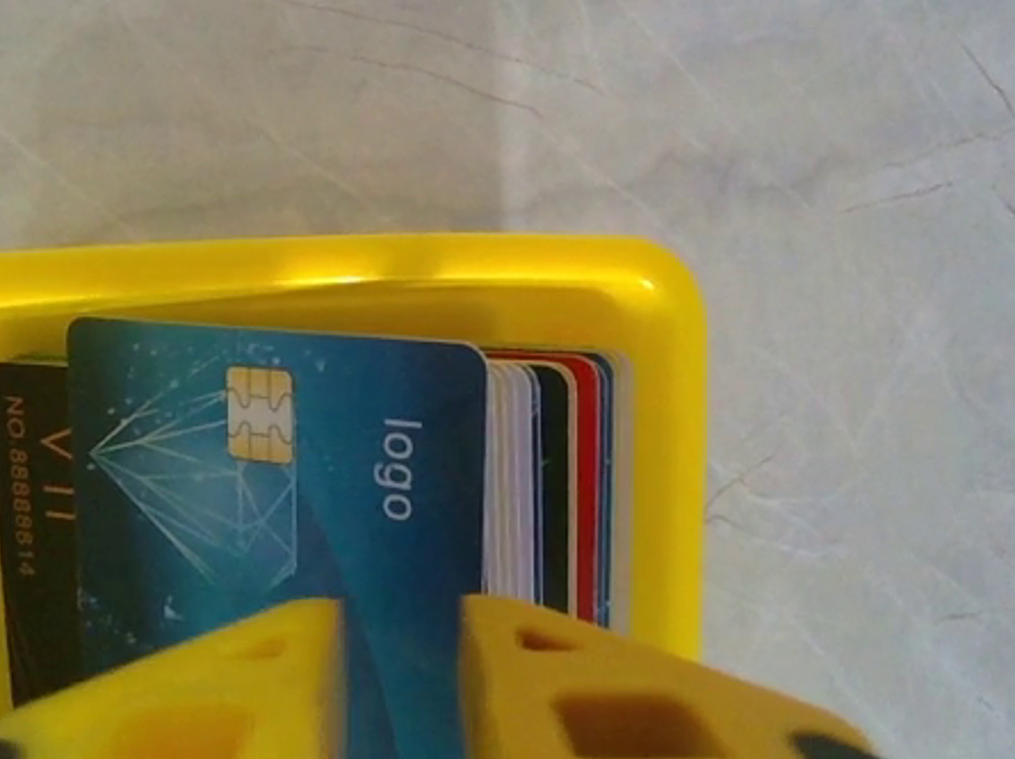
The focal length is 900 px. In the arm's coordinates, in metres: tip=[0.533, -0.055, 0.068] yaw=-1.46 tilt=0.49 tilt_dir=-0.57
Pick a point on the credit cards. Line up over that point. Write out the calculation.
Credit cards: pixel (283, 468)
Where the gripper would land: (394, 639)
Offset right in the picture ≈ -0.010 m
Offset up in the picture ≈ 0.018 m
Picture right, in the arm's axes = (cos(yaw), sin(yaw)) = (cos(-1.46), sin(-1.46)) = (0.111, -0.994)
Picture up, in the arm's axes = (-sin(yaw), cos(yaw)) = (0.994, 0.111)
Move = offset right × picture right + offset up × picture up = -0.010 × (0.111, -0.994) + 0.018 × (0.994, 0.111) = (0.017, 0.012) m
Target = tip + move = (0.533, -0.055) + (0.017, 0.012) = (0.550, -0.043) m
Distance to move = √(0.017² + 0.012²) = 0.021 m
Lined up before moving (within 0.02 m)? 0.021 ≥ 0.02, so no
